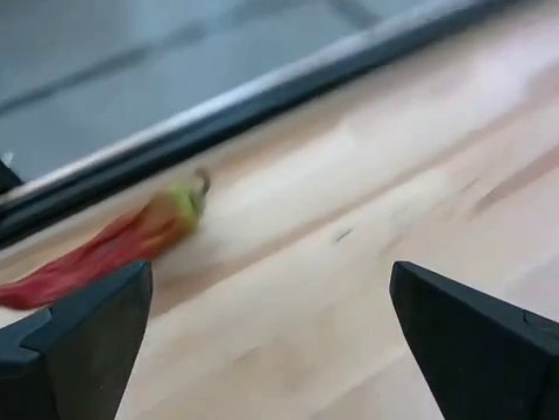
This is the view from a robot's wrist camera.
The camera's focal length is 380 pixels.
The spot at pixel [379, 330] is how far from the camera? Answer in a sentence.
Its depth is about 22.0 cm.
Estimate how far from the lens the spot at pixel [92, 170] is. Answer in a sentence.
It's about 24.9 cm away.
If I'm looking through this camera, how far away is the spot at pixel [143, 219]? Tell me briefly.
About 21.9 cm.
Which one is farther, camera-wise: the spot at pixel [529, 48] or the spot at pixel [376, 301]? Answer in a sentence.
It would be the spot at pixel [529, 48].
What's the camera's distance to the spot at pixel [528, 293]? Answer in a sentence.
It's 23.4 cm away.
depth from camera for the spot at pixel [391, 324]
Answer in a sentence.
The camera is 22.2 cm from the spot at pixel [391, 324].
